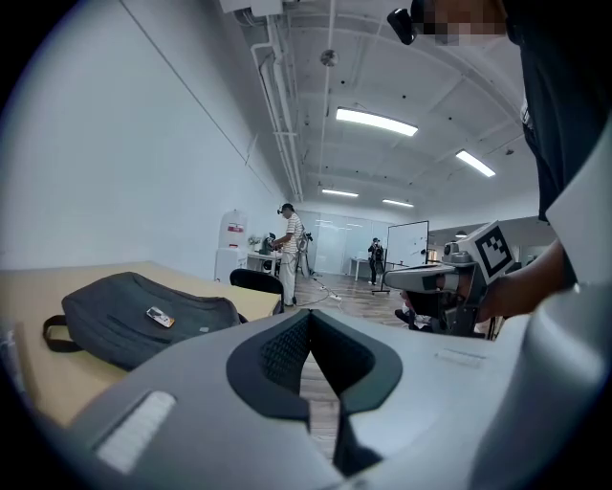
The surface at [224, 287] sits 0.63 m from the camera.
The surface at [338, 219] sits 4.43 m from the camera.
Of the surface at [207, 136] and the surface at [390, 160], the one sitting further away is the surface at [390, 160].
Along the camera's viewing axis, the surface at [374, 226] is 4.37 m out.
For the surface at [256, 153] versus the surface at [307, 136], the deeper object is the surface at [307, 136].
